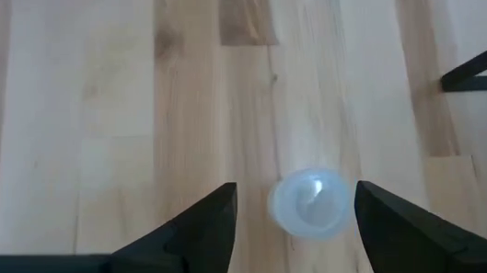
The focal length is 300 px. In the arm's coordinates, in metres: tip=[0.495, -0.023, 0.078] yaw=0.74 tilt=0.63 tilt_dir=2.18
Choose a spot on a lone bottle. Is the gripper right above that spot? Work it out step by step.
Lone bottle: pixel (309, 202)
Spot straight below the gripper: (288, 201)
Offset right in the image ~ 0.009 m
Offset up in the image ~ 0.000 m
Image right, in the arm's axes = (cos(yaw), sin(yaw)) = (cos(0.74), sin(0.74)) = (0.738, 0.674)
Image up, in the arm's axes = (-sin(yaw), cos(yaw)) = (-0.674, 0.738)
Move = offset right * image right + offset up * image up = 0.009 * (0.738, 0.674) + 0.000 * (-0.674, 0.738) = (0.007, 0.006) m
Goal = tip + move = (0.495, -0.023) + (0.007, 0.006) = (0.502, -0.017) m
Length of the move = sqrt(0.007**2 + 0.006**2) = 0.009 m
Lined up (within 0.02 m)? 0.009 < 0.02, so yes
